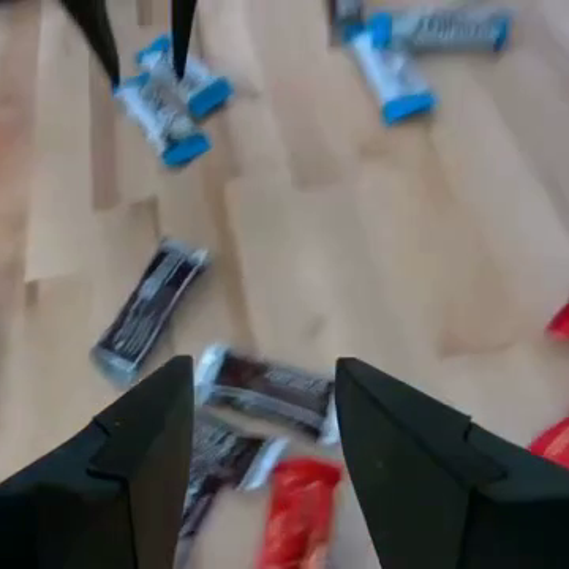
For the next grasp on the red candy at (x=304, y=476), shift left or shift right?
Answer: right
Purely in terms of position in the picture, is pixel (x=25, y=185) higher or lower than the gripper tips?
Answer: higher
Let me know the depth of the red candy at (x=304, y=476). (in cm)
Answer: 22 cm
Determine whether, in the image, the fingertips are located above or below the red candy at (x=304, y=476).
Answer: above
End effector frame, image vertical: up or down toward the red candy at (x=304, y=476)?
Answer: down
